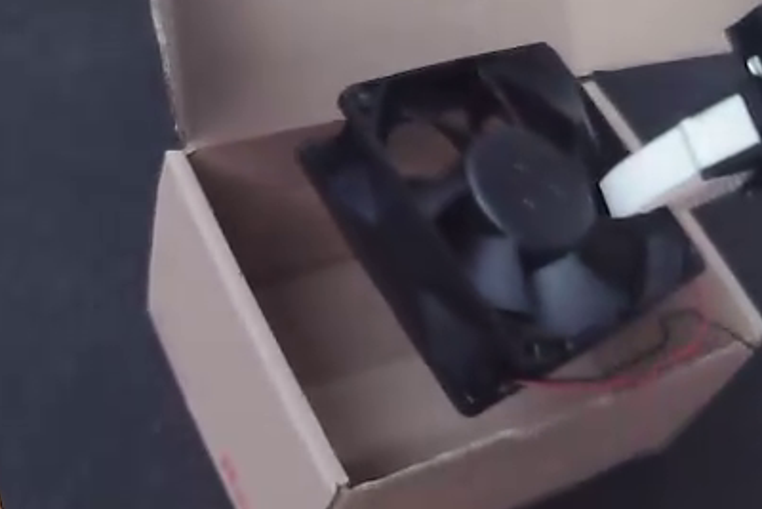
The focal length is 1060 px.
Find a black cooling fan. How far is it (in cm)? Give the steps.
Pixel: (513, 311)
Edges: (407, 75), (588, 346)
Size in the image = sqrt((588 - 407)**2 + (346 - 75)**2) = 326 px
True size ~ 9.2 cm
Distance from the camera = focal length * true size / size in the image = 1060 * 9.2 / 326 = 29.9 cm
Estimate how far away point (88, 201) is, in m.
0.414
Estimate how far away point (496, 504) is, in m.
0.367
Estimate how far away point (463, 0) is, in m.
0.362
